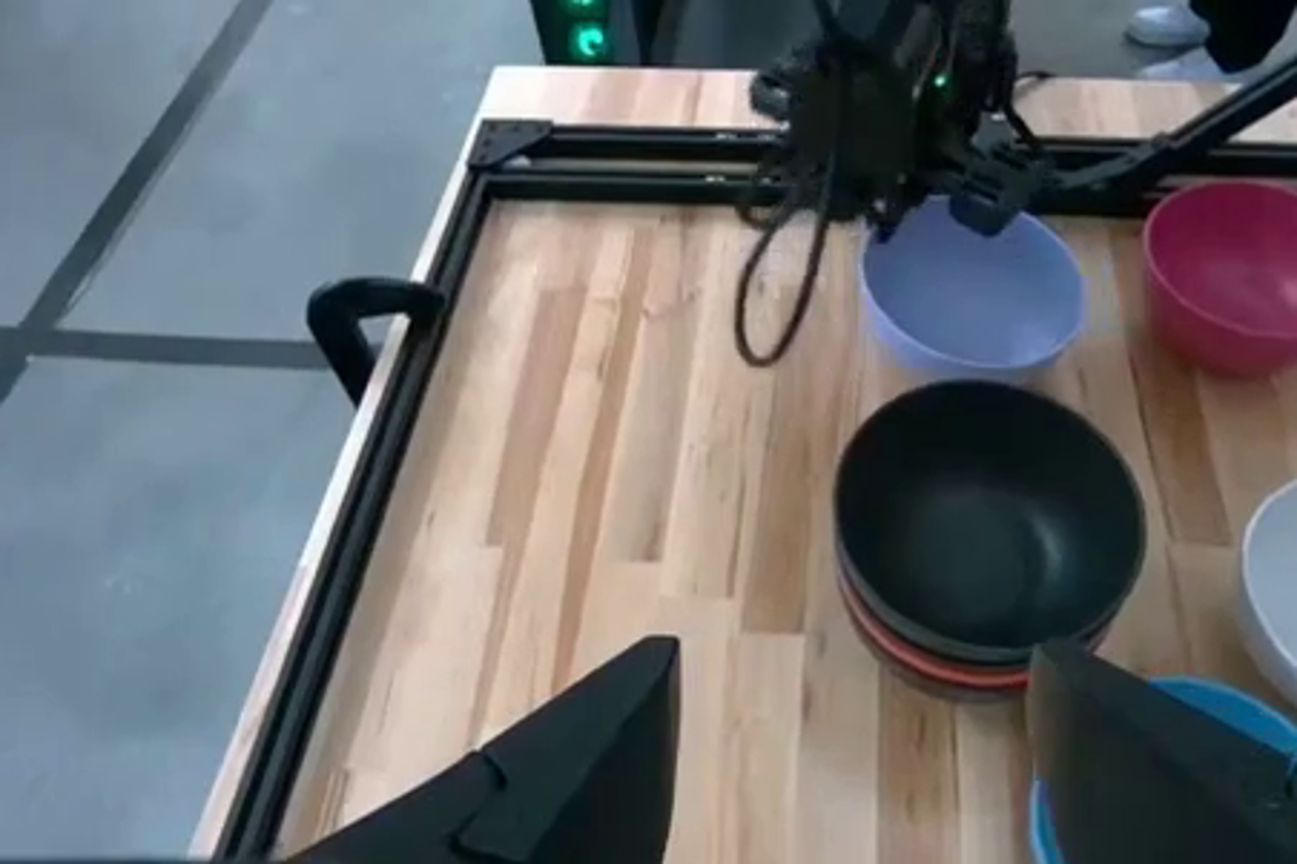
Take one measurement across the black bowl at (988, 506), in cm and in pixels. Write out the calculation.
Actual size: about 15.1 cm
Edge pixels: (836, 523), (1143, 523)
Size in pixels = 1143 - 836 = 307 px
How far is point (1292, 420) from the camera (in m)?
0.641
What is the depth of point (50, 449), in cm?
174.5
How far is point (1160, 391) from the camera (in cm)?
65.7
